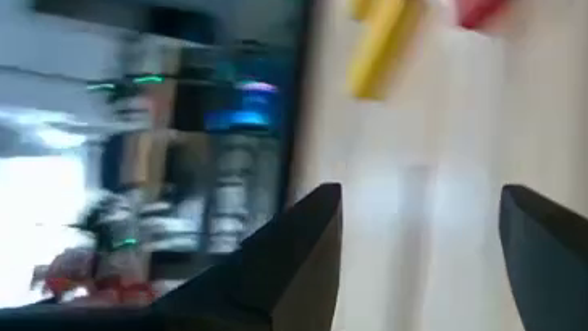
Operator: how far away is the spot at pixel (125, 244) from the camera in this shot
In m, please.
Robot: 3.132m or so.
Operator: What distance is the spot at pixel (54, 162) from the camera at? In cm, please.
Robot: Around 345.8cm.
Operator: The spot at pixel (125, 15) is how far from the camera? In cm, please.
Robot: Its depth is about 346.2cm.
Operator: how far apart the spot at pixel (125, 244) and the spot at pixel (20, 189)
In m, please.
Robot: Approximately 0.824m.
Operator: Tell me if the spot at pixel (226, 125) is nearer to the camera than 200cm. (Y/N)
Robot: N
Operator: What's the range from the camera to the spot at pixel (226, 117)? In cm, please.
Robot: About 301.9cm.
